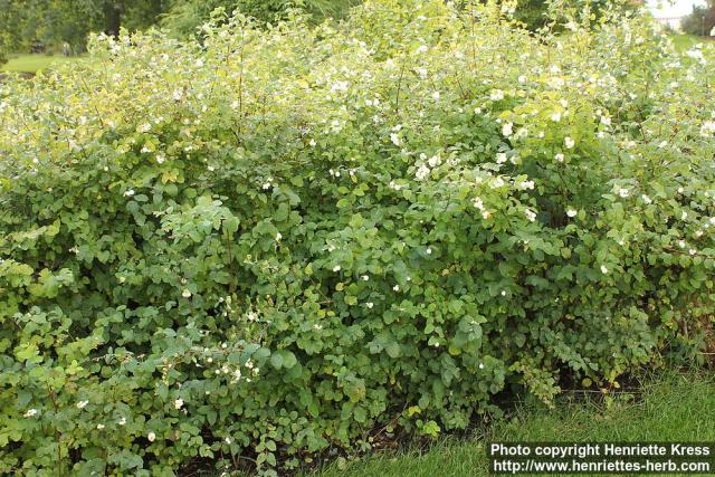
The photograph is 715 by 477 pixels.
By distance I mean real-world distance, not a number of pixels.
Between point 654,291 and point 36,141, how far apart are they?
3267 millimetres

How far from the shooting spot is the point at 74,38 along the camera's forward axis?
79.7 ft

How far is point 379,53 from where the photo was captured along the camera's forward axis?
17.9ft

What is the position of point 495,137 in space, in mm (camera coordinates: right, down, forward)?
(723, -527, 3461)

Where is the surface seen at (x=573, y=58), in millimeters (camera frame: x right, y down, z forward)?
(1358, -1130, 4148)

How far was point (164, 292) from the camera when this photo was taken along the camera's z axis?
3176 millimetres

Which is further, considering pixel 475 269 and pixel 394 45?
pixel 394 45

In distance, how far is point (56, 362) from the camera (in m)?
2.90

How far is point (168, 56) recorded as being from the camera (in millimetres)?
3881

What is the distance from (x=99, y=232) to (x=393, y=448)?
5.80ft

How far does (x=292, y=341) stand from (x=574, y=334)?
1481 mm

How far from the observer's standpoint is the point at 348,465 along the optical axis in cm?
307

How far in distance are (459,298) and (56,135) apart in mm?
2214

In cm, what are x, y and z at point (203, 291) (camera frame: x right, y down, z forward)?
(-74, 25, 316)

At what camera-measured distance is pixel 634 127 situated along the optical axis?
3.84 metres

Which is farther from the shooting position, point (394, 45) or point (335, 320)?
point (394, 45)

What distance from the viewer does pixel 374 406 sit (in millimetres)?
3107

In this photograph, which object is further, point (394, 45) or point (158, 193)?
point (394, 45)

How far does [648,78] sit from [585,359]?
196cm

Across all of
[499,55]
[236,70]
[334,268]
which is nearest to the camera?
[334,268]

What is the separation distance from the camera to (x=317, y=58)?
496 centimetres

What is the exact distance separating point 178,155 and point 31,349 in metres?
1.18

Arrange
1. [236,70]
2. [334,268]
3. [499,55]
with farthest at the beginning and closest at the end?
[499,55], [236,70], [334,268]
